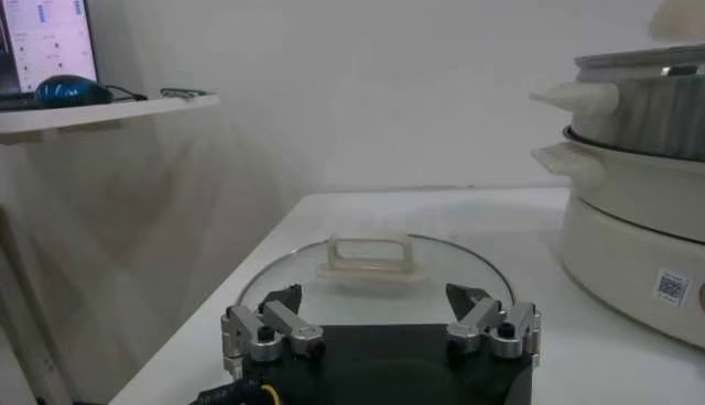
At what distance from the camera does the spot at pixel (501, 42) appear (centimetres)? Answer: 60.3 centimetres
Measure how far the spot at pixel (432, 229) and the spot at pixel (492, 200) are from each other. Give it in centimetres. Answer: 16.1 centimetres
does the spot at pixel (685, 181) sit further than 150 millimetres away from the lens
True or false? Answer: true
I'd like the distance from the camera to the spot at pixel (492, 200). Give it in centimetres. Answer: 62.4 centimetres
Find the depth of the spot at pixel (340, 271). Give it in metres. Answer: 0.382 metres
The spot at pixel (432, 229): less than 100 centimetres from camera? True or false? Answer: true
